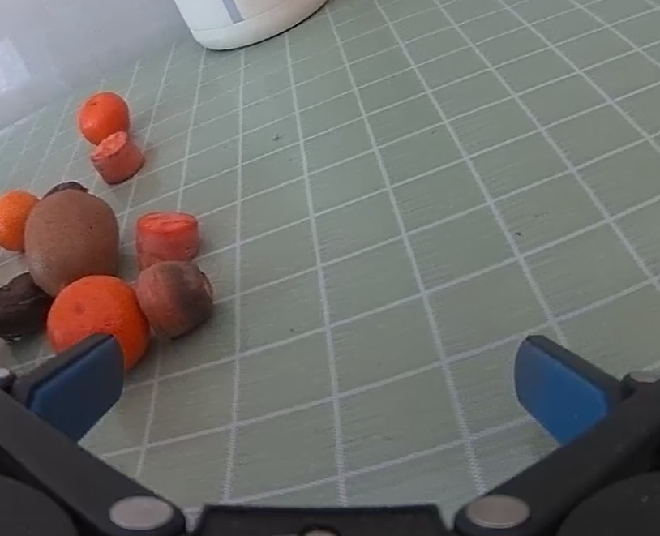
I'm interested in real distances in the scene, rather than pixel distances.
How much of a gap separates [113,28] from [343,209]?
418mm

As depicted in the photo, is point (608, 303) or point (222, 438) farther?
point (222, 438)

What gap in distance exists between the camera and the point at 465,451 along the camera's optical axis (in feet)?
0.529

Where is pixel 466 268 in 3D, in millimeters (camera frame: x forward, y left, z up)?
(216, -49, -1)

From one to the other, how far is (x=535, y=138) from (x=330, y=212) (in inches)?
3.85

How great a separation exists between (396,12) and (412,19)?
23 millimetres

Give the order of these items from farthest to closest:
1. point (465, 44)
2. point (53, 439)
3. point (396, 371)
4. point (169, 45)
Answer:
point (169, 45)
point (465, 44)
point (396, 371)
point (53, 439)

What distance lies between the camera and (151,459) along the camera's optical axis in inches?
7.98

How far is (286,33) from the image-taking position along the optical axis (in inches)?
17.46

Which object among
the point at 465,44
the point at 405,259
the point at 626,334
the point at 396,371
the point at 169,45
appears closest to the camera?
the point at 626,334

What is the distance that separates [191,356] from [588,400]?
0.564 ft

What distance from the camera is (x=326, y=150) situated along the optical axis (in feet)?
1.008

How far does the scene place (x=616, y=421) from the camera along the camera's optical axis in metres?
0.076

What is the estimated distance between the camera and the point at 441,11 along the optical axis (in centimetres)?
37.3

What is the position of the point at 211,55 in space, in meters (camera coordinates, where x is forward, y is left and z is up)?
(0.470, 0.099, 0.174)

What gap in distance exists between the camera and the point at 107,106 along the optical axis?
395 millimetres

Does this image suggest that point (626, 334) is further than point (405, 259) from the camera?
No

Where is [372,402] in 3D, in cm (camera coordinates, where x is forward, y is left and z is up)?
(18.9, -1.3, -4.3)

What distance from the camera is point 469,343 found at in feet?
0.629

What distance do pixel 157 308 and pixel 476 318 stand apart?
0.119 m

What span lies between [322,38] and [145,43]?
0.244m

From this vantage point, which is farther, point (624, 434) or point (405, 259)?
point (405, 259)

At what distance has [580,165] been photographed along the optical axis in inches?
9.00
